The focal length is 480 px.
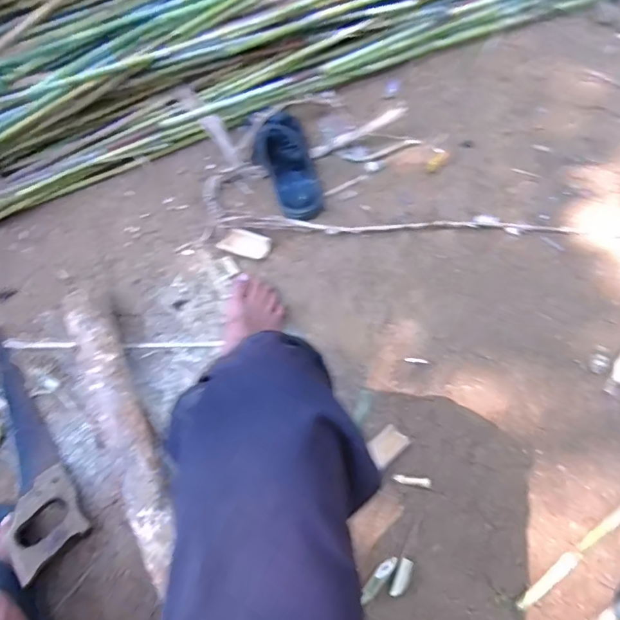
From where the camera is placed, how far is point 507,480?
69.7cm

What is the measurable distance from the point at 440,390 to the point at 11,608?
24.91 inches

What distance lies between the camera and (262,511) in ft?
0.913

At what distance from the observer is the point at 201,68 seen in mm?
994

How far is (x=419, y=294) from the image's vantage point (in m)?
0.829

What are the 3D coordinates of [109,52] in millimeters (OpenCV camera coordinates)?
(-392, -502, 936)

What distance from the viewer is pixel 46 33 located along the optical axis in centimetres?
93.6

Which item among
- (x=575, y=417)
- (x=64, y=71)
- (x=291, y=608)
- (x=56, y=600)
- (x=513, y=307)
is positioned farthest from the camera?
(x=64, y=71)

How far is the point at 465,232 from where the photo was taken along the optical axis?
0.876m

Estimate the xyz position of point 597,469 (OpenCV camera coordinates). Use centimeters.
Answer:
(42.0, 23.4, 70.3)

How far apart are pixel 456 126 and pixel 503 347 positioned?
1.592ft

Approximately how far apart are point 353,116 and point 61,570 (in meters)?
0.951

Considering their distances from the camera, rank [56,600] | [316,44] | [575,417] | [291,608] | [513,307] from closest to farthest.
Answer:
[291,608]
[56,600]
[575,417]
[513,307]
[316,44]

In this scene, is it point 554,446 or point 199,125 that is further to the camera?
point 199,125

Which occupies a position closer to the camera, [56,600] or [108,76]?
[56,600]

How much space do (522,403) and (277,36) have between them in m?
0.878

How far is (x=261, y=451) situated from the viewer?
0.284 meters

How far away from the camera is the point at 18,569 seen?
618mm

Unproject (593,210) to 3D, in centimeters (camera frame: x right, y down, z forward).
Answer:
(52.0, -18.3, 88.3)

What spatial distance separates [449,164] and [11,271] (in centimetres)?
85.5

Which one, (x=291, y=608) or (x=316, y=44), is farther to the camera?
(x=316, y=44)

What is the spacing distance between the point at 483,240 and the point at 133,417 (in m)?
0.658

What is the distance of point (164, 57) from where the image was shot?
0.964 meters
